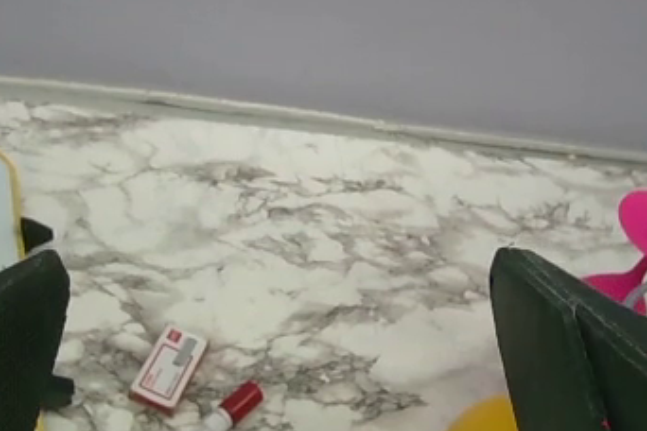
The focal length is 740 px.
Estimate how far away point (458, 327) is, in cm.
69.7
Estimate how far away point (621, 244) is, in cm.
84.2
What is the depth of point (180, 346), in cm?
59.2
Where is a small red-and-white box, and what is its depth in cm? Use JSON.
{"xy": [176, 354], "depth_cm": 58.7}
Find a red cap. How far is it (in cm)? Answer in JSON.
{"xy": [246, 396], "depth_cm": 57.4}
